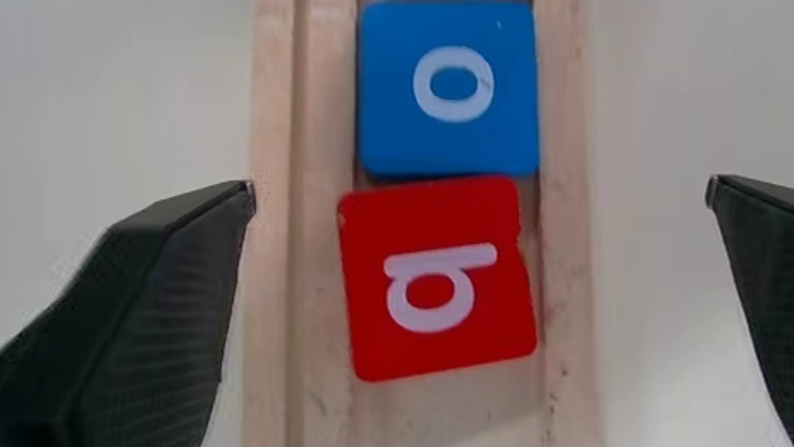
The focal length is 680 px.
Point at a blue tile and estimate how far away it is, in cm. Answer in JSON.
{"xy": [449, 67], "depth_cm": 11.7}
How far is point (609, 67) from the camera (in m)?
0.133
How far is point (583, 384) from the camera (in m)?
0.121
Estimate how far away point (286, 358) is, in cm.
11.8
